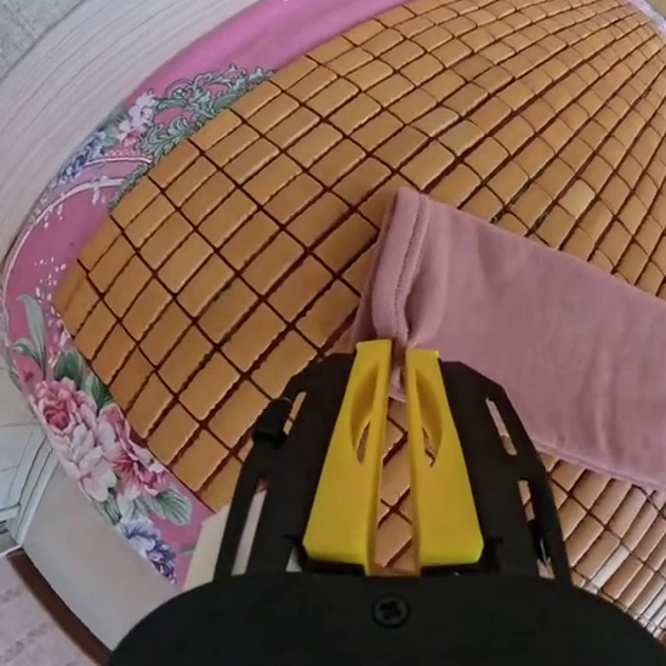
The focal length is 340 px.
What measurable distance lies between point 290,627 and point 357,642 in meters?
0.011

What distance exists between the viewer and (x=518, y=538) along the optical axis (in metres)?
0.054

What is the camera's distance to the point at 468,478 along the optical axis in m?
0.069

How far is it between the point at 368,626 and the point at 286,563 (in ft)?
0.072

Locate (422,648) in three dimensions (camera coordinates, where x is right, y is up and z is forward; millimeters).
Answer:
(11, -48, 37)

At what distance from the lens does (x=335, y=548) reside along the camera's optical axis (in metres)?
0.061

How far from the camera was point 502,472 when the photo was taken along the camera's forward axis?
0.069m

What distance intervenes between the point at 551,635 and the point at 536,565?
0.017 meters

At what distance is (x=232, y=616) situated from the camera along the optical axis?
0.046 meters

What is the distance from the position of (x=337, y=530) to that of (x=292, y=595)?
18mm

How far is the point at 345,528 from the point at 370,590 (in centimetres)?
1.7

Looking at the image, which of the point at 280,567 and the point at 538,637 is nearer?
the point at 538,637

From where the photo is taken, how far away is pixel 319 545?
0.062 m

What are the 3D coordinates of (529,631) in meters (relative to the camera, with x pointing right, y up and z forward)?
(0.028, -0.048, 0.035)

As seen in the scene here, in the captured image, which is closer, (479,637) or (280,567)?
(479,637)

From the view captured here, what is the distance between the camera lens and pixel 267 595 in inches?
1.92

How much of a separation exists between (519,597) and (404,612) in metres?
0.020

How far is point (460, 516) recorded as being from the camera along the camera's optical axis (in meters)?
0.062

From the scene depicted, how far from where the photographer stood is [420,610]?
0.140 ft

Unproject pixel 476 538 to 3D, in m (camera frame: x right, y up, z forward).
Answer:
(0.027, -0.041, 0.057)
